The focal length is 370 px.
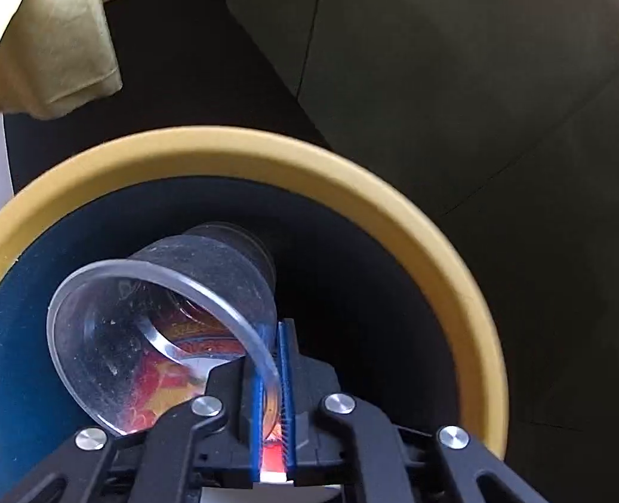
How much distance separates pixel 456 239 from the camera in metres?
0.495

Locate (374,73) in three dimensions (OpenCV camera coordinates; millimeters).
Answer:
(98, -250, 475)

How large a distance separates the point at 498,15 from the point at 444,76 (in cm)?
11.5

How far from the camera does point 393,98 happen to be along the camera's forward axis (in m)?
0.471

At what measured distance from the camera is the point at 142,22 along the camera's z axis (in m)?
0.850

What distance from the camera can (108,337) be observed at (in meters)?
0.126

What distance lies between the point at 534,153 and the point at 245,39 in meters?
0.846

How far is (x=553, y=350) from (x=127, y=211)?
47.9 cm

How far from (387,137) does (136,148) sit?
0.474 m

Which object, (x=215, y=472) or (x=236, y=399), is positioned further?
(x=236, y=399)

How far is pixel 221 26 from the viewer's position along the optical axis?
2.893 feet

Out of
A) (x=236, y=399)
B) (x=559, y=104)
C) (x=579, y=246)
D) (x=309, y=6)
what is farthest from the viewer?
(x=309, y=6)

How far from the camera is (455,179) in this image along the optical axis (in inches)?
17.36

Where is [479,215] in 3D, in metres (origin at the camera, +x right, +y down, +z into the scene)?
(0.215, -0.043, 0.427)

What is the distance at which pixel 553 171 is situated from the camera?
29.2cm

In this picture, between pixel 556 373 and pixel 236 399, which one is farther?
pixel 556 373

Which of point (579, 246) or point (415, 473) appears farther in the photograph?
point (579, 246)

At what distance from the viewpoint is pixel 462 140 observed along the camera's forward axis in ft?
1.285

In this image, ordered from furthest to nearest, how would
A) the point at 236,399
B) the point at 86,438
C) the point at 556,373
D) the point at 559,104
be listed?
the point at 556,373
the point at 559,104
the point at 236,399
the point at 86,438

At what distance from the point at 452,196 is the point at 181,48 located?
0.809m

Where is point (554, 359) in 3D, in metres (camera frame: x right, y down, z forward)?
(0.321, 0.137, 0.382)

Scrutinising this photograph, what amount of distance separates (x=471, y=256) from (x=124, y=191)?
1.514ft

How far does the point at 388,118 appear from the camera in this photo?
504 mm
